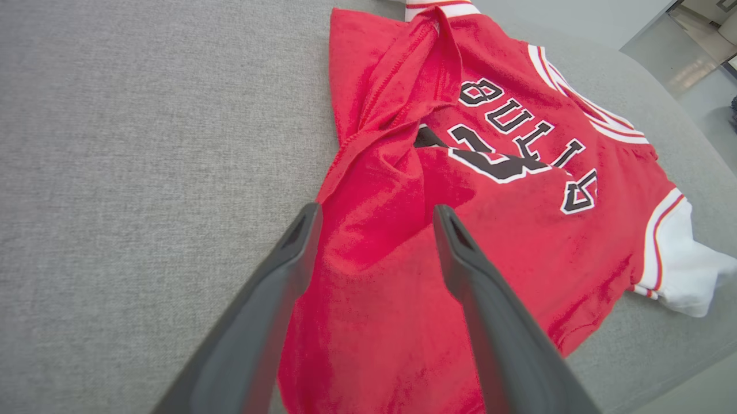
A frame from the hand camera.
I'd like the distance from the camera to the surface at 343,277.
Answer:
13.3 centimetres
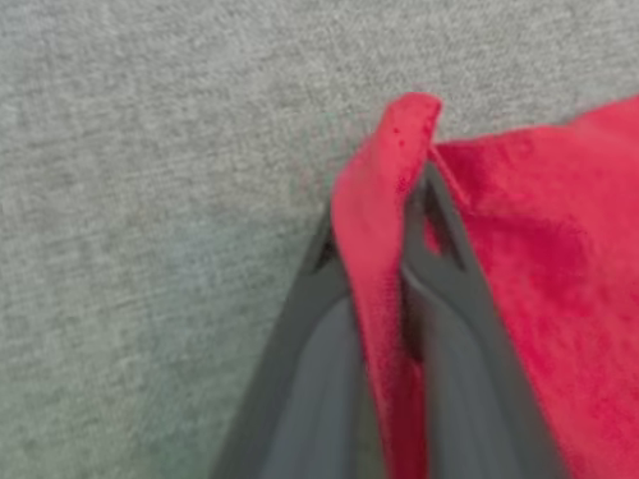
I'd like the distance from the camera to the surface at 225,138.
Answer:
10.0 centimetres
